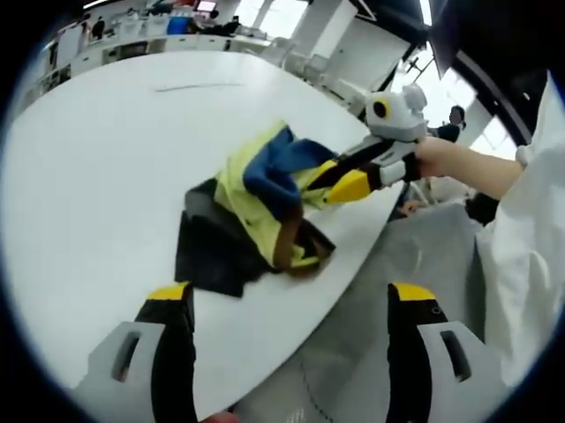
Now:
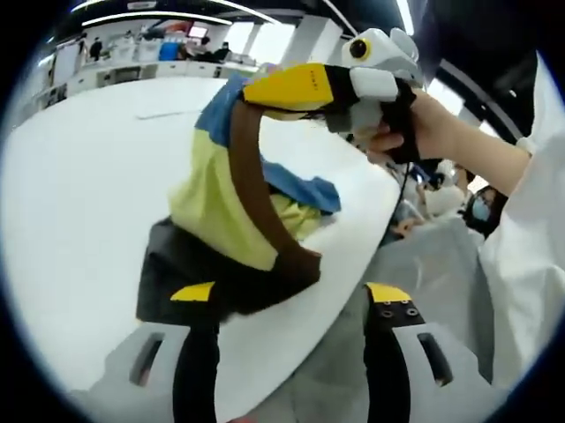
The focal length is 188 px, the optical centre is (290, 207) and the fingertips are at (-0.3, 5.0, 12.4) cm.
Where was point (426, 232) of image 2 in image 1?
[430, 215]
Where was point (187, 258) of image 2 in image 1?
[225, 223]
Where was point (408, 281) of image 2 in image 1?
[409, 259]
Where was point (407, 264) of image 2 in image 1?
[410, 243]
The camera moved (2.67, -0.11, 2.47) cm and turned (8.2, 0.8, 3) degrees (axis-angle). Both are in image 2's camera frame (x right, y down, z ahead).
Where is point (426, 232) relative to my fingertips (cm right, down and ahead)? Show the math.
In image 1: (430, 215)
Lens distortion: too large to triangulate
Estimated depth ≈ 25.1 cm
Right of the camera ≈ 22.9 cm
Down from the camera ≈ 4.2 cm
From the fingertips = (right, down, depth) - fingertips = (22.9, 4.2, 25.1) - (-0.3, 5.0, 12.4) = (23.2, -0.8, 12.7) cm
Between the fingers? no
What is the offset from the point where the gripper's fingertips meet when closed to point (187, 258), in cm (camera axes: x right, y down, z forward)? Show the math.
In image 1: (225, 223)
Lens distortion: too large to triangulate
Estimated depth ≈ 15.5 cm
Right of the camera ≈ -9.8 cm
Down from the camera ≈ 4.9 cm
From the fingertips = (right, down, depth) - fingertips = (-9.8, 4.9, 15.5) - (-0.3, 5.0, 12.4) = (-9.5, -0.1, 3.1) cm
Between the fingers? no
